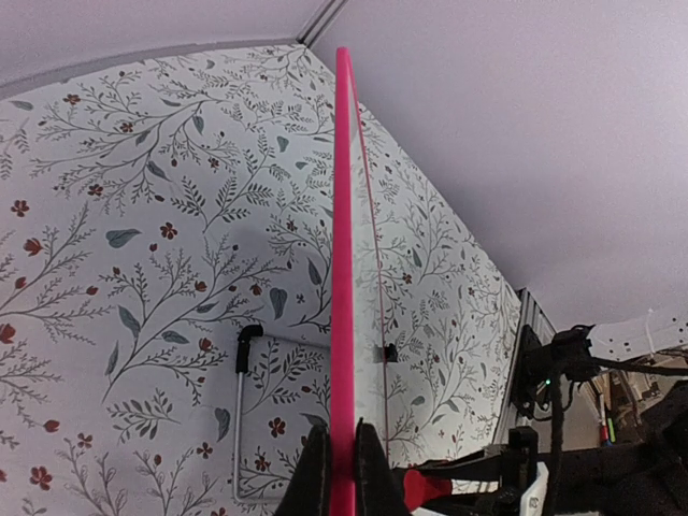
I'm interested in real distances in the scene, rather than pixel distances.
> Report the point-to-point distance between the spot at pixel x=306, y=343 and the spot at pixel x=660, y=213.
701 millimetres
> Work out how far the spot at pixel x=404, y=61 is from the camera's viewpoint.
646 millimetres
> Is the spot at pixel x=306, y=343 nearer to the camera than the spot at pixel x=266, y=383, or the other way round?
the spot at pixel x=266, y=383
